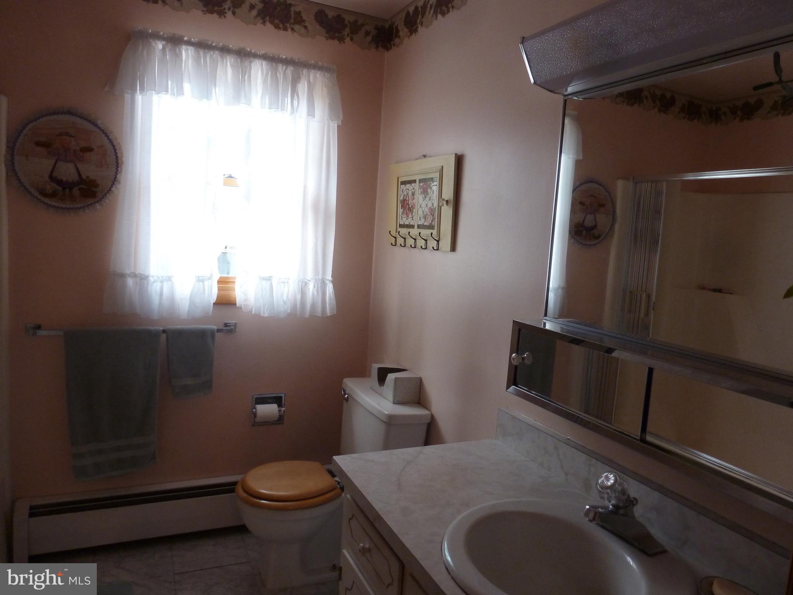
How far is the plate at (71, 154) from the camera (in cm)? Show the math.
Endpoints: (9, 160), (120, 160)
Real size ≈ 43.2 cm
Size in the image = 120 - 9 = 111 px
Focal length ≈ 550 px
Depth = focal length * real size / size in the image = 550 * 43.2 / 111 = 214.1 cm
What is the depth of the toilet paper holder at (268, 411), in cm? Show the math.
Endpoints: (251, 409), (285, 409)
Real size ≈ 16.0 cm
Size in the image = 285 - 251 = 34 px
Depth = focal length * real size / size in the image = 550 * 16.0 / 34 = 258.8 cm
